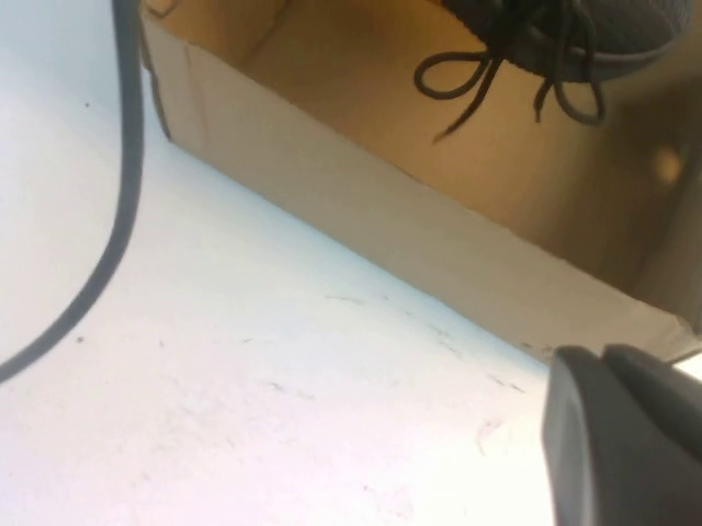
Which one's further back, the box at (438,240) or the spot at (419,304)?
the spot at (419,304)

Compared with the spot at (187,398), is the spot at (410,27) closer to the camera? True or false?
False.

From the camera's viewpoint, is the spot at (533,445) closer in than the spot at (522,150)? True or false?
True.

